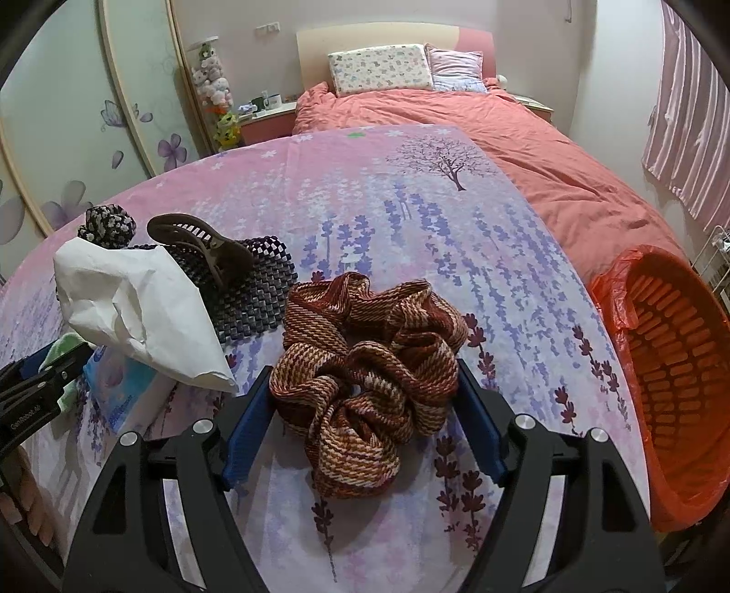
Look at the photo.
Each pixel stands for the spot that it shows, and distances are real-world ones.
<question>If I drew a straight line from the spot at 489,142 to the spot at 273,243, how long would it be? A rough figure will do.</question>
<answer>The straight-line distance between the spot at 489,142 and the spot at 273,243 is 108 cm.</answer>
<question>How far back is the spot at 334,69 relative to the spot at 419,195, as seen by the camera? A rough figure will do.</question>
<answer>Seen from the camera, the spot at 334,69 lies further off than the spot at 419,195 by about 115 cm.</answer>
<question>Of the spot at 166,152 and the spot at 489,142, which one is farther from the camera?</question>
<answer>Of the spot at 489,142 and the spot at 166,152, the one with the larger depth is the spot at 166,152.</answer>
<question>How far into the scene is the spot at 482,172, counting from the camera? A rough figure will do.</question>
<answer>The picture puts the spot at 482,172 at a depth of 24 cm.</answer>
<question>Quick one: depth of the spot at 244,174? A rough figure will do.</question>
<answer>From the lens, the spot at 244,174 is about 27 cm away.</answer>
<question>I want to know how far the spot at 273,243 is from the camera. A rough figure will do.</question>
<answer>The depth of the spot at 273,243 is 18 cm.</answer>
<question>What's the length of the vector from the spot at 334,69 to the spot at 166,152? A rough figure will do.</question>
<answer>The segment joining the spot at 334,69 and the spot at 166,152 has a length of 119 cm.</answer>
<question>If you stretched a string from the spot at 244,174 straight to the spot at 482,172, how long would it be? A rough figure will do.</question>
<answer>The segment joining the spot at 244,174 and the spot at 482,172 has a length of 25 cm.</answer>
